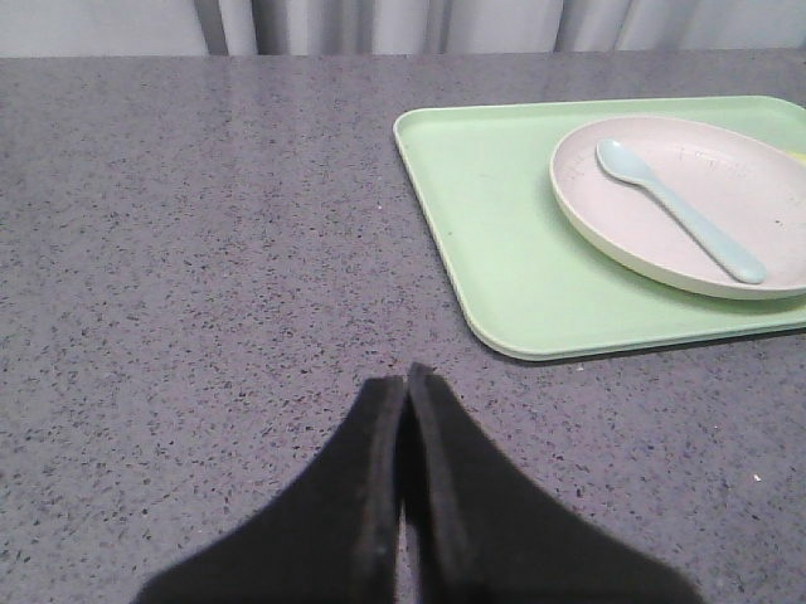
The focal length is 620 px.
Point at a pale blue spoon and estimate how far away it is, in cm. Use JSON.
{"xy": [680, 208], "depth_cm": 41.8}
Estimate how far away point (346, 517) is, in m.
0.07
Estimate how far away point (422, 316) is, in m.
0.35
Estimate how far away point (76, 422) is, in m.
0.28
